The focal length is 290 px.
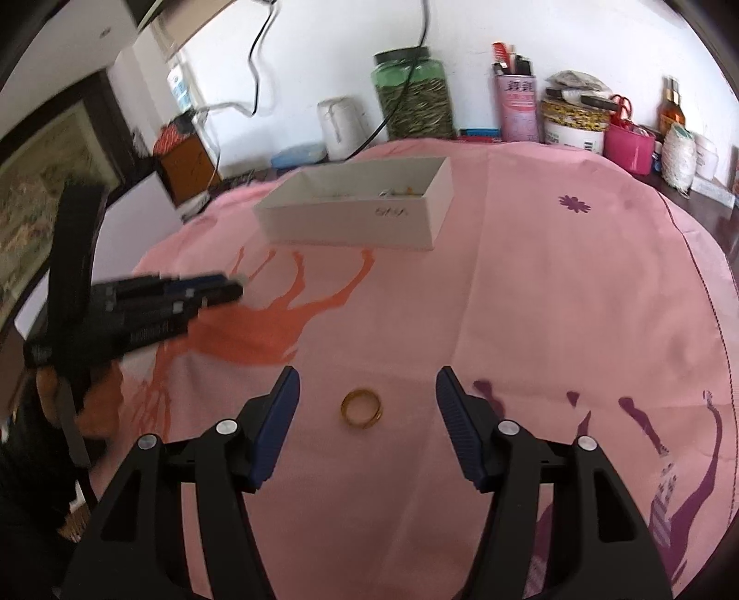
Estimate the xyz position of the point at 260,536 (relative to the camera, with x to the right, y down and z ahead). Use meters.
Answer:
(-0.053, 0.117, 0.098)

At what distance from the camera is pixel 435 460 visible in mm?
111

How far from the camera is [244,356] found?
0.188 meters

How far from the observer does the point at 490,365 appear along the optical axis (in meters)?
0.136

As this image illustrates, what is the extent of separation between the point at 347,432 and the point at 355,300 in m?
0.094

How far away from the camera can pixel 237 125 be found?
537 millimetres

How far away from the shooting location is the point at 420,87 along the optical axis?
0.302 m

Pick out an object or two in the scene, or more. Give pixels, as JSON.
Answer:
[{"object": "gold ring", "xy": [361, 409]}]

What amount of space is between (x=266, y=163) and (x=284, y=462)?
669mm

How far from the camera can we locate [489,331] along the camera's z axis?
0.151 meters

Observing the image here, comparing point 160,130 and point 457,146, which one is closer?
point 457,146

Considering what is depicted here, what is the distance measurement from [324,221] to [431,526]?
0.233m

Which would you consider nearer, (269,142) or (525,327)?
(525,327)

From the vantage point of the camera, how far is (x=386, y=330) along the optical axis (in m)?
0.173

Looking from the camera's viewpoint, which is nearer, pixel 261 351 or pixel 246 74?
pixel 261 351

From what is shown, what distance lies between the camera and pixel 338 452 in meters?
0.126

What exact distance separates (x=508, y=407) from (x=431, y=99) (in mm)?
386

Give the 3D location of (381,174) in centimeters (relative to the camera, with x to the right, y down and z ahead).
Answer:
(1.5, -13.7, 28.2)
